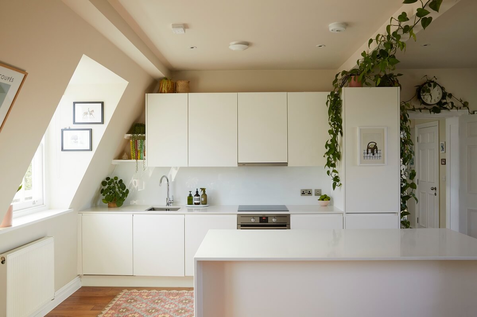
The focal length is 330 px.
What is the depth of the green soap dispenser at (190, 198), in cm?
428.9
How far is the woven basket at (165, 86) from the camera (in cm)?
415.6
